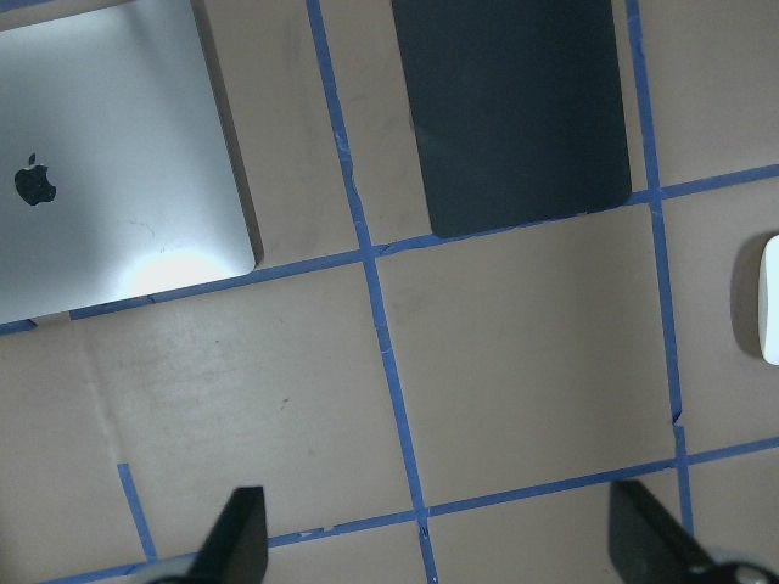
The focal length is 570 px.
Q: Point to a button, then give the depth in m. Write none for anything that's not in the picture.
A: none
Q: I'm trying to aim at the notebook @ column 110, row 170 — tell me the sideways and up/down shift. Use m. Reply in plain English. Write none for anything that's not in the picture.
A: That's 0.229 meters left and 0.119 meters up.
